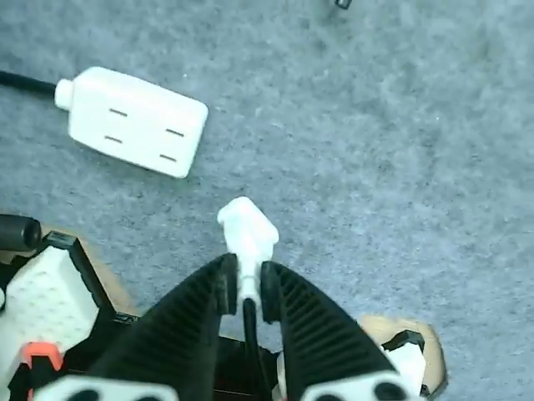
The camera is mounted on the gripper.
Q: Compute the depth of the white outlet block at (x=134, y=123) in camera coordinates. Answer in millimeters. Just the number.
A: 142
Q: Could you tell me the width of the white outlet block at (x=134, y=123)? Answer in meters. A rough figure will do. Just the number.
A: 0.03
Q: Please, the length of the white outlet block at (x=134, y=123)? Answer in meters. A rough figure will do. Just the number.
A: 0.06
